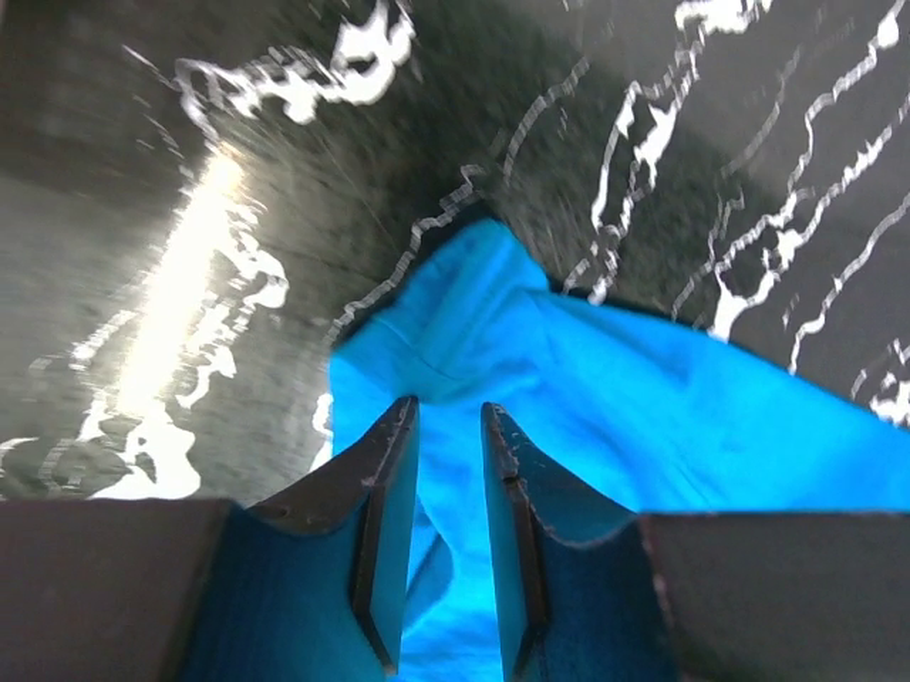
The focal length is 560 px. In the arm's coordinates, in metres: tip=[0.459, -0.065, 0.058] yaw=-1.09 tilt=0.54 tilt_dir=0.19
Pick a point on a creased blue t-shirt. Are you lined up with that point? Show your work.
Creased blue t-shirt: at (668, 418)
Spot straight below the gripper: (432, 365)
Gap right in the picture ≈ 0.089 m
Gap up in the picture ≈ -0.026 m
Picture right, in the arm's axes = (cos(yaw), sin(yaw)) = (cos(-1.09), sin(-1.09)) = (0.462, -0.887)
Picture up, in the arm's axes = (-sin(yaw), cos(yaw)) = (0.887, 0.462)
Move = gap right * picture right + gap up * picture up = 0.089 * (0.462, -0.887) + (-0.026) * (0.887, 0.462) = (0.018, -0.091) m
Goal = tip + move = (0.459, -0.065) + (0.018, -0.091) = (0.477, -0.156) m
Distance to move = sqrt(0.018^2 + (-0.091)^2) = 0.093 m
Lined up (within 0.02 m)? 0.093 >= 0.02, so no
